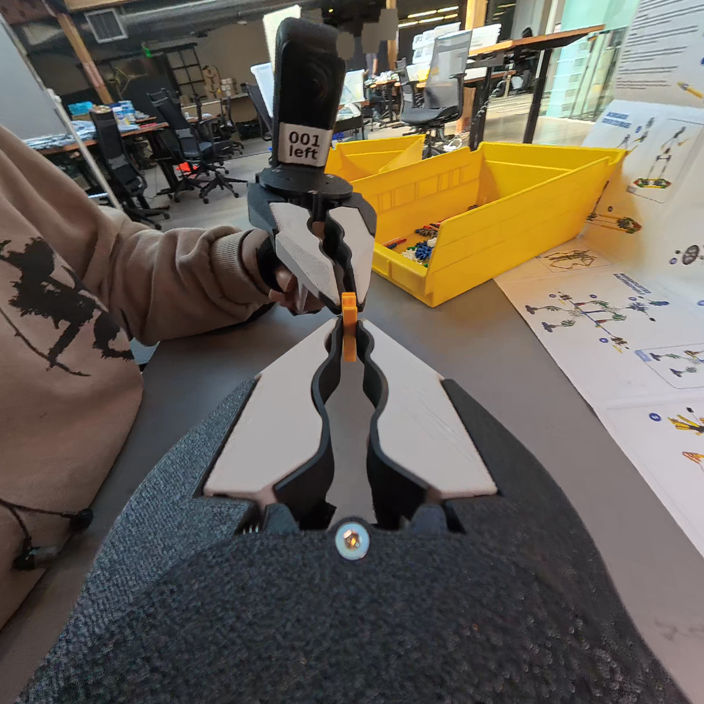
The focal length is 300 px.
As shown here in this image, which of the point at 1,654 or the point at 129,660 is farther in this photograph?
the point at 1,654

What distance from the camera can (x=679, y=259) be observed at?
0.973ft

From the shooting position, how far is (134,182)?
305.5cm

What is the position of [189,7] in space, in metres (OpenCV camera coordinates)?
(-2.677, -5.684, 4.873)

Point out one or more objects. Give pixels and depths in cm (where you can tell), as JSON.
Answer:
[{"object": "yellow bin", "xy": [495, 236], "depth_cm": 31.6}, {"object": "orange-yellow toothed connector", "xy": [349, 339]}]

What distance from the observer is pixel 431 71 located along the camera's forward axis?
10.394 feet

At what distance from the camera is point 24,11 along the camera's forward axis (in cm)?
459.3

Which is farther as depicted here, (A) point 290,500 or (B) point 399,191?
(B) point 399,191

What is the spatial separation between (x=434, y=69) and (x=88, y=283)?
423.9 cm

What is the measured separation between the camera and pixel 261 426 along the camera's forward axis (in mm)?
79

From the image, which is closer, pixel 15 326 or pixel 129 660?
pixel 129 660

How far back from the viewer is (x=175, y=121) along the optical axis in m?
3.29

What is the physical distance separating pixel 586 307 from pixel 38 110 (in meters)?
3.41

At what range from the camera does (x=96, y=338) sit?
27.0 centimetres

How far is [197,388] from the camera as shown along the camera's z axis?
297 millimetres

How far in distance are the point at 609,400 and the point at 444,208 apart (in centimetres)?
40.0

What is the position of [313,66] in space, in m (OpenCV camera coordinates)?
(-0.024, -0.178, 0.185)

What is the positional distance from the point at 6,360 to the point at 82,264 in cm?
16.1
